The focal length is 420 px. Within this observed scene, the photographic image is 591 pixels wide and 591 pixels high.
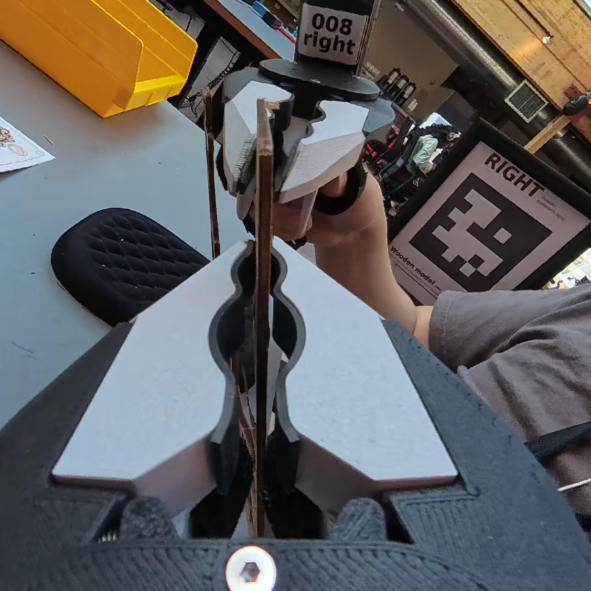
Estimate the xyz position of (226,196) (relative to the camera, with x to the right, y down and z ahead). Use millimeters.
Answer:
(-97, -137, 564)

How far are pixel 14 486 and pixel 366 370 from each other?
0.06 metres

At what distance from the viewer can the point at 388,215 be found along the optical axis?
4.25 metres

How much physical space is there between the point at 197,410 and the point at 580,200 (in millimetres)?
731

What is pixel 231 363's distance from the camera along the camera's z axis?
0.28 meters

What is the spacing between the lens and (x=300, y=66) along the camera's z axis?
0.26 m

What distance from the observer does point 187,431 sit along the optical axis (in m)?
0.07

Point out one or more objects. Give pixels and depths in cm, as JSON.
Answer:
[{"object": "flat perforated wooden panel", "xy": [264, 191], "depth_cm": 10.9}]

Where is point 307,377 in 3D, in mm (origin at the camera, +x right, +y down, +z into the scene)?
(2, 15, 82)

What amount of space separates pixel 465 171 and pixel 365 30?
0.51 metres

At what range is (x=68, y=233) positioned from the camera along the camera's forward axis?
29.2 cm

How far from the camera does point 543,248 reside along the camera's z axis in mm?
683

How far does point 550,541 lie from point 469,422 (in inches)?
0.76

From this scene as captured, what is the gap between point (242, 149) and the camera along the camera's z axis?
0.528 ft

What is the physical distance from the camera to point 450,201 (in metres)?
0.72
